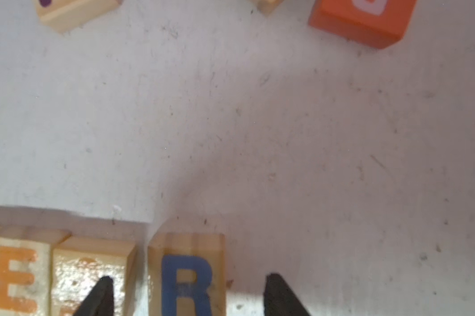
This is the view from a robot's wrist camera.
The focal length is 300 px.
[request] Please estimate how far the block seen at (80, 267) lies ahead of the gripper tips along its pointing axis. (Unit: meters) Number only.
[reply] 0.018
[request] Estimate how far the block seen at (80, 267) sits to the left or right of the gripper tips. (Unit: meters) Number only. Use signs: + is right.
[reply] -0.045
